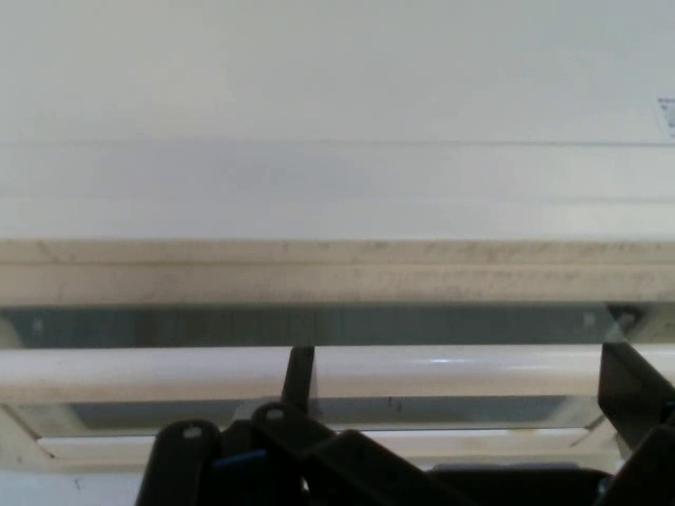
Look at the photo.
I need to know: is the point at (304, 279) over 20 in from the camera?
no

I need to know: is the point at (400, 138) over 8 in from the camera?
yes

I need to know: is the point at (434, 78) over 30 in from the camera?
no

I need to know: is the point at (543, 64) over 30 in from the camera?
no

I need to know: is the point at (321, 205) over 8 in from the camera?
yes

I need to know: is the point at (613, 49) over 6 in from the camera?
yes

